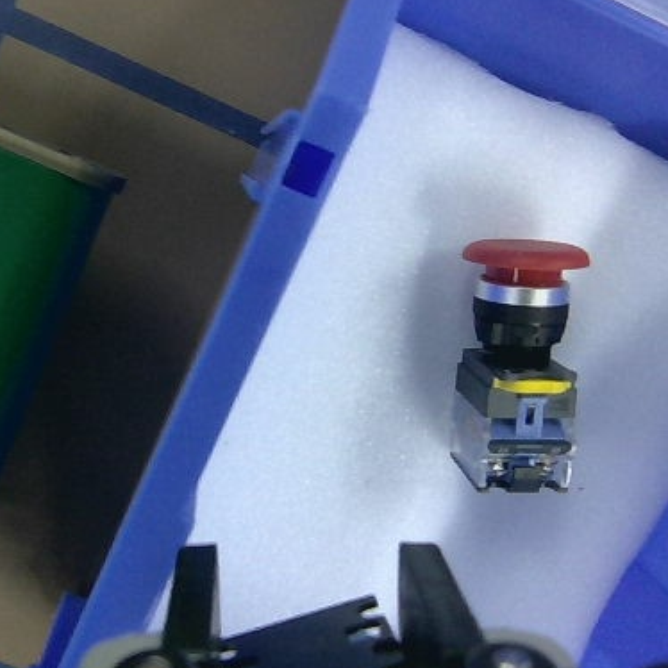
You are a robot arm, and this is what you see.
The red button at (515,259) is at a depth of 26 cm.
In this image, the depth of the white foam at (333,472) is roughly 30 cm.
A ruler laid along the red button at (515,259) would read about 3 cm.
